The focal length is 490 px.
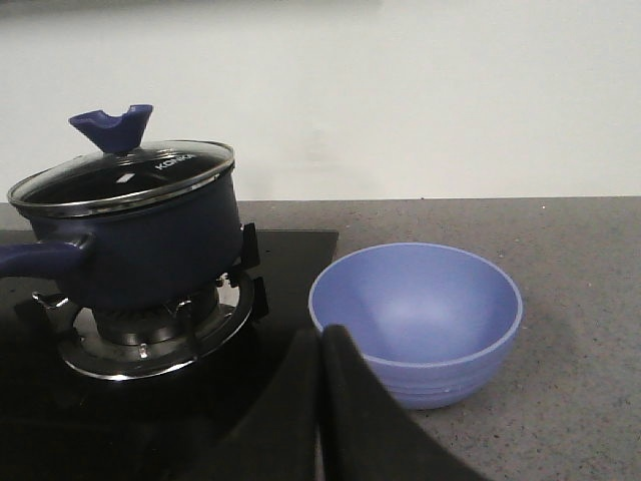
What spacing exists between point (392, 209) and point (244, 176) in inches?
8.47

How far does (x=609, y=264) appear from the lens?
499 millimetres

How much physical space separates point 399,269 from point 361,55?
0.302 metres

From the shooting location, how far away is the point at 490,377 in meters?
0.322

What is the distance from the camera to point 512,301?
34.7 cm

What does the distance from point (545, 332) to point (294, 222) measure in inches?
13.01

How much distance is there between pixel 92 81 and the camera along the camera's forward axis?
666 millimetres

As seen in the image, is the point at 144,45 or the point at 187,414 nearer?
the point at 187,414

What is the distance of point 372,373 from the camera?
92 millimetres

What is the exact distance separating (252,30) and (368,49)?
0.470 feet

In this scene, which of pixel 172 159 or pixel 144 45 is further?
pixel 144 45

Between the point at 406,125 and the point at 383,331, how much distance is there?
313 mm

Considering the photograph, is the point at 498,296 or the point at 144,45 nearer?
the point at 498,296

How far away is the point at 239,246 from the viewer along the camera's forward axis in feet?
1.446

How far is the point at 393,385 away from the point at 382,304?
126 millimetres

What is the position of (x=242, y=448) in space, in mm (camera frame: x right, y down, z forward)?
(-11, 30, 68)

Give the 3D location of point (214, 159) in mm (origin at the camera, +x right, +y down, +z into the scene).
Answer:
(-89, -57, 397)

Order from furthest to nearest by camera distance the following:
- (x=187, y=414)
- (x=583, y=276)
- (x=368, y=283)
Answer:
1. (x=583, y=276)
2. (x=368, y=283)
3. (x=187, y=414)

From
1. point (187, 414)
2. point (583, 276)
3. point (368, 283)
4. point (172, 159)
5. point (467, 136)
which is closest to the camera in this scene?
point (187, 414)

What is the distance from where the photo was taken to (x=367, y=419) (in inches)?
2.98

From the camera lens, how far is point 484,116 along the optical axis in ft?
2.013

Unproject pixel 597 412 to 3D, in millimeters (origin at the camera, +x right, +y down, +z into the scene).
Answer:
(188, 125, 340)

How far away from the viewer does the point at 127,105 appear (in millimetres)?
674
